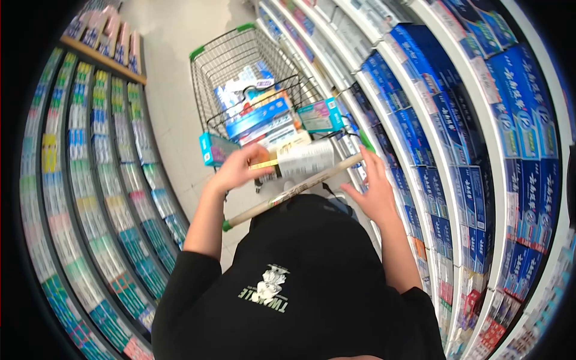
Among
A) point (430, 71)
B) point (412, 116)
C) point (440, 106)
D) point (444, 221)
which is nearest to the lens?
point (430, 71)

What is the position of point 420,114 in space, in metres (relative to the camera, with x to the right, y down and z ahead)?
(0.360, -0.219, 0.440)

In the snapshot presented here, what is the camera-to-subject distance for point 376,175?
1.202 ft

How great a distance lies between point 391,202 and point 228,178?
1.168ft

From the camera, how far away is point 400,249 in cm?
34.1

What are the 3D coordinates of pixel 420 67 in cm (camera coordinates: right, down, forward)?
(32.9, -33.1, 35.0)

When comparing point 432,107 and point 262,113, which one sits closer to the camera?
point 432,107

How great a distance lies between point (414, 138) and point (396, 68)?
26.8cm

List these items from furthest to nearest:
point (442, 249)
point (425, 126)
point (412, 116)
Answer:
point (442, 249), point (412, 116), point (425, 126)

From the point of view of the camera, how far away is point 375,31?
38.6 cm

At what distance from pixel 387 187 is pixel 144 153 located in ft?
5.968

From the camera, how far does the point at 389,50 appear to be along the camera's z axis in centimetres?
40.0

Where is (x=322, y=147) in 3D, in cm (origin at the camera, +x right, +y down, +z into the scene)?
(4.9, -9.0, 41.6)

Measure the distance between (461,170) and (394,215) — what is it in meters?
0.304

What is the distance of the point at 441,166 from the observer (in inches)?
17.99

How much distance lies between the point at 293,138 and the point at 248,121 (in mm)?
168

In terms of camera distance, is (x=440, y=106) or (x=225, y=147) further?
(x=225, y=147)

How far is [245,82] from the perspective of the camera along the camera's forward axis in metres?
0.889

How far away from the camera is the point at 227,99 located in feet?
2.922

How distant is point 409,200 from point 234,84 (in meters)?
1.146

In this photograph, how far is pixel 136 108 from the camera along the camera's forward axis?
119.7 centimetres

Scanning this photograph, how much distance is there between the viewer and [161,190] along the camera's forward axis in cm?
124.2

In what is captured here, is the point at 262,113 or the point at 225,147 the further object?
the point at 225,147
